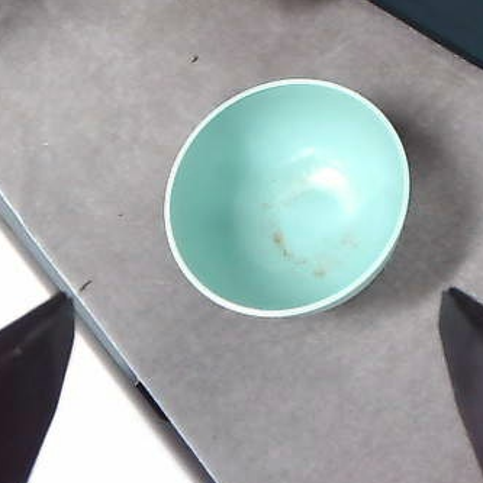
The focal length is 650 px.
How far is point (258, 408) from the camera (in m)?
0.324
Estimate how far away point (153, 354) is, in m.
0.352
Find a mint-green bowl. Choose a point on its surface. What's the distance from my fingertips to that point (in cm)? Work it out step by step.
Where the fingertips would meet: at (261, 311), depth ≈ 12.3 cm
Mint-green bowl: at (289, 196), depth ≈ 36.2 cm
Ahead = object depth - fingertip depth = 36.2 - 12.3 = 23.9 cm
Right of the fingertips ≈ 1.7 cm
Down from the fingertips ≈ -0.6 cm
Total distance = √(ahead² + right² + down²) = √(23.9² + 1.7² + (-0.6)²) = 24.0 cm
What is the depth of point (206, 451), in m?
0.322
